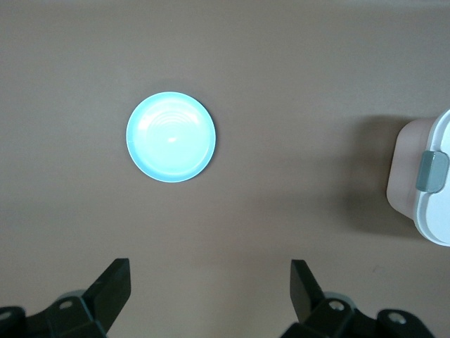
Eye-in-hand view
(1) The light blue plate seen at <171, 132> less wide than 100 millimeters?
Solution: nope
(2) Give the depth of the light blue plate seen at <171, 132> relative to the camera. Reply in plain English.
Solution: In this image, the depth of the light blue plate seen at <171, 132> is roughly 575 millimeters.
